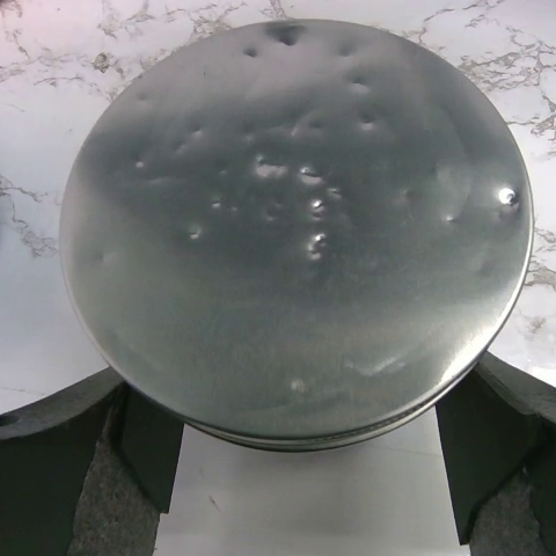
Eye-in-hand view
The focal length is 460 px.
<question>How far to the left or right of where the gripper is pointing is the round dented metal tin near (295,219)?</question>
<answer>left 0.2 cm</answer>
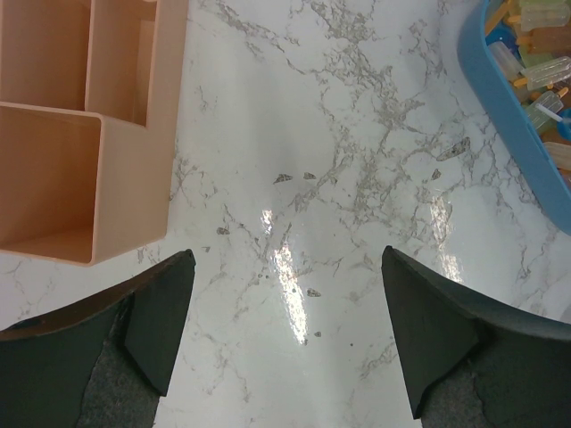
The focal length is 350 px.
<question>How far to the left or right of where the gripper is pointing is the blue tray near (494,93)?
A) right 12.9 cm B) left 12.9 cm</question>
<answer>A) right 12.9 cm</answer>
